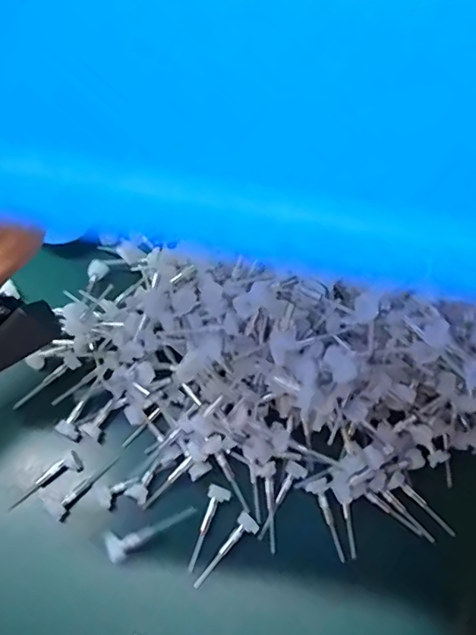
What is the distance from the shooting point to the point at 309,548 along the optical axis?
41.6 centimetres

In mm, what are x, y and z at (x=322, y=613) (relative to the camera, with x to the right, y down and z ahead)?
(65, 230, 396)

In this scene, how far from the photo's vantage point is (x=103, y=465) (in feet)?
1.39

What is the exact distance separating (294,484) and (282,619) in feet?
0.33

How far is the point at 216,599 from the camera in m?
0.40

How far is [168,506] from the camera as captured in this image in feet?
1.34

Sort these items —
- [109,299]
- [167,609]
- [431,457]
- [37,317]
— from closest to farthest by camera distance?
1. [37,317]
2. [167,609]
3. [431,457]
4. [109,299]

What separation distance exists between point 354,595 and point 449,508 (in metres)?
0.11

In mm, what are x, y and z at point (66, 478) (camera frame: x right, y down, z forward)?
(-142, 133, 417)

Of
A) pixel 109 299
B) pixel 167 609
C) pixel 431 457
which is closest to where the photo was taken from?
pixel 167 609

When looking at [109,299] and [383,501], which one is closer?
[383,501]

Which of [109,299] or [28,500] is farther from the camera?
[109,299]

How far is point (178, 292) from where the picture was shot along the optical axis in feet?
1.37

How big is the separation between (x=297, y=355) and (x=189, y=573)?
0.19 m

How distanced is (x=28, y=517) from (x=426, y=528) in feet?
1.05

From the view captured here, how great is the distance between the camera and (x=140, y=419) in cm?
43.2

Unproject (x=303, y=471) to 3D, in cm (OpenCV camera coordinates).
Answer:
(5.4, 12.9, 42.3)

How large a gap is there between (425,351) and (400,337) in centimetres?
2.1

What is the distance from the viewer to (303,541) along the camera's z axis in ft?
1.37

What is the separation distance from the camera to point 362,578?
40.4cm

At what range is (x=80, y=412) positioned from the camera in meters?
0.43

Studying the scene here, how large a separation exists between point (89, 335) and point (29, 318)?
4.33 inches

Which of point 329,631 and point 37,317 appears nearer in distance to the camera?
point 37,317
